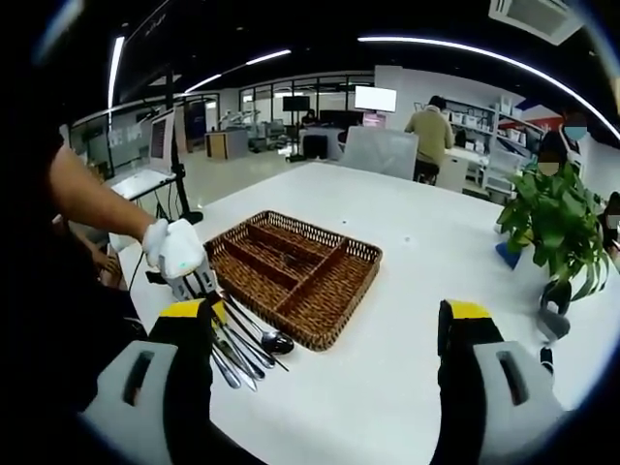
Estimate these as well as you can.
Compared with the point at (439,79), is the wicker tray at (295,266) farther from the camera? no
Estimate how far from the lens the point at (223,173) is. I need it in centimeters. 366.0 centimeters
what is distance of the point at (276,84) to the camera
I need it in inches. 204.2 inches
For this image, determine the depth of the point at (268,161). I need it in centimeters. 448.7 centimeters
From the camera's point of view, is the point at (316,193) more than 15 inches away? yes
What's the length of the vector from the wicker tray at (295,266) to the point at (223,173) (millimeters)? 3838 millimeters
